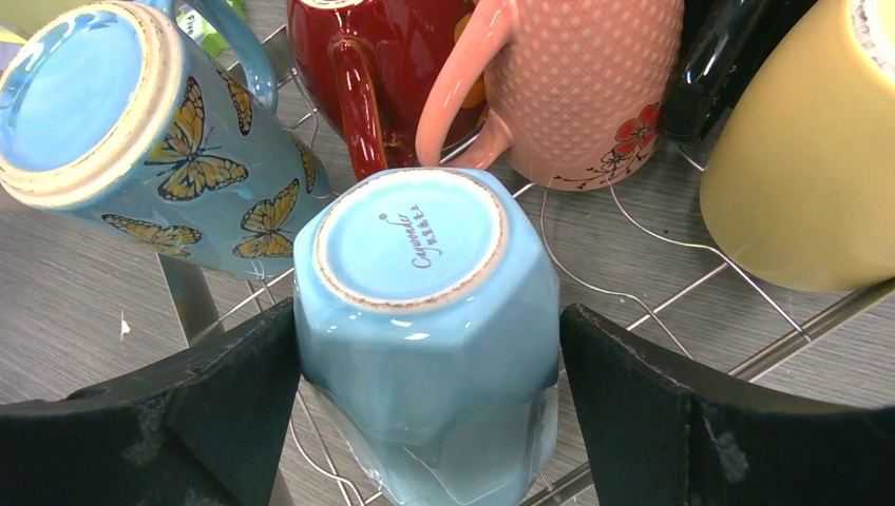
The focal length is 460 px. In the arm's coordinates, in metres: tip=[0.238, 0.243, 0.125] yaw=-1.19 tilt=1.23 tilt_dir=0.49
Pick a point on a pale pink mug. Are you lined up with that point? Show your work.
Pale pink mug: at (576, 57)
Where the gripper would land if lowered vertically: (432, 313)
Gap right in the image ~ 0.054 m
Gap up in the image ~ 0.075 m
Image right, in the arm's axes = (cos(yaw), sin(yaw)) = (cos(-1.19), sin(-1.19)) = (0.372, -0.928)
Image up, in the arm's axes = (-sin(yaw), cos(yaw)) = (0.928, 0.372)
Move = gap right * image right + gap up * image up = 0.054 * (0.372, -0.928) + 0.075 * (0.928, 0.372) = (0.090, -0.022) m
Target = tip + move = (0.238, 0.243) + (0.090, -0.022) = (0.328, 0.221) m
Length of the move = sqrt(0.090**2 + (-0.022)**2) = 0.093 m
Lined up (within 0.02 m)? 0.093 >= 0.02, so no
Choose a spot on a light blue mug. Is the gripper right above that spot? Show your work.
Light blue mug: at (153, 153)
Where the gripper would land if lowered vertically: (432, 313)
Gap right in the image ~ -0.084 m
Gap up in the image ~ 0.051 m
Image right, in the arm's axes = (cos(yaw), sin(yaw)) = (cos(-1.19), sin(-1.19)) = (0.372, -0.928)
Image up, in the arm's axes = (-sin(yaw), cos(yaw)) = (0.928, 0.372)
Move = gap right * image right + gap up * image up = -0.084 * (0.372, -0.928) + 0.051 * (0.928, 0.372) = (0.016, 0.097) m
Target = tip + move = (0.238, 0.243) + (0.016, 0.097) = (0.254, 0.340) m
Length of the move = sqrt(0.016**2 + 0.097**2) = 0.098 m
Lined up (within 0.02 m)? 0.098 >= 0.02, so no
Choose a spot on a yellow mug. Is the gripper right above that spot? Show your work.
Yellow mug: at (797, 192)
Where the gripper would land if lowered vertically: (432, 313)
Gap right in the image ~ 0.110 m
Gap up in the image ~ 0.027 m
Image right, in the arm's axes = (cos(yaw), sin(yaw)) = (cos(-1.19), sin(-1.19)) = (0.372, -0.928)
Image up, in the arm's axes = (-sin(yaw), cos(yaw)) = (0.928, 0.372)
Move = gap right * image right + gap up * image up = 0.110 * (0.372, -0.928) + 0.027 * (0.928, 0.372) = (0.066, -0.092) m
Target = tip + move = (0.238, 0.243) + (0.066, -0.092) = (0.304, 0.151) m
Length of the move = sqrt(0.066**2 + (-0.092)**2) = 0.113 m
Lined up (within 0.02 m)? 0.113 >= 0.02, so no
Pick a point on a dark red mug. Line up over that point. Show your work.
Dark red mug: at (370, 44)
Where the gripper would land if lowered vertically: (432, 313)
Gap right in the image ~ -0.024 m
Gap up in the image ~ 0.112 m
Image right, in the arm's axes = (cos(yaw), sin(yaw)) = (cos(-1.19), sin(-1.19)) = (0.372, -0.928)
Image up, in the arm's axes = (-sin(yaw), cos(yaw)) = (0.928, 0.372)
Move = gap right * image right + gap up * image up = -0.024 * (0.372, -0.928) + 0.112 * (0.928, 0.372) = (0.095, 0.064) m
Target = tip + move = (0.238, 0.243) + (0.095, 0.064) = (0.333, 0.307) m
Length of the move = sqrt(0.095**2 + 0.064**2) = 0.115 m
Lined up already (within 0.02 m)? 0.115 >= 0.02, so no
